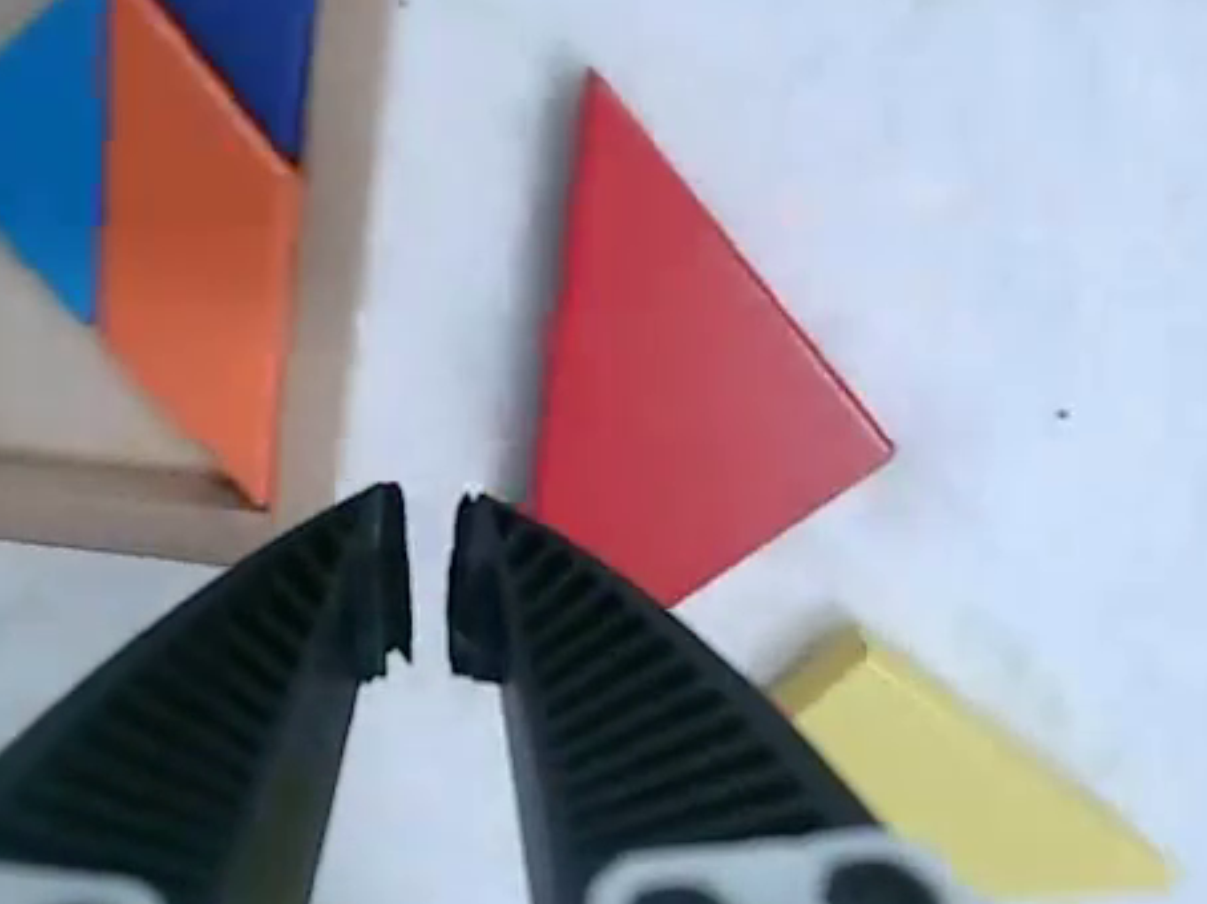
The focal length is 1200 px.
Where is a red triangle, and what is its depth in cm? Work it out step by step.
Location: (697, 421)
Edge pixels: (543, 421), (746, 262)
Apparent size = √((746 - 543)² + (421 - 262)²) = 258 px
Physical size ≈ 3.4 cm
Depth = focal length × physical size / apparent size = 1200 × 3.4 / 258 = 15.8 cm
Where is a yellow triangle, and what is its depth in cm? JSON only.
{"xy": [939, 772], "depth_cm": 18.5}
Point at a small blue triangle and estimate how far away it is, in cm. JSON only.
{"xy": [11, 134], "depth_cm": 15.2}
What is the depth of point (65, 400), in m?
0.173
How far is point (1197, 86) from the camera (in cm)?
15.6
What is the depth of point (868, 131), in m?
0.159
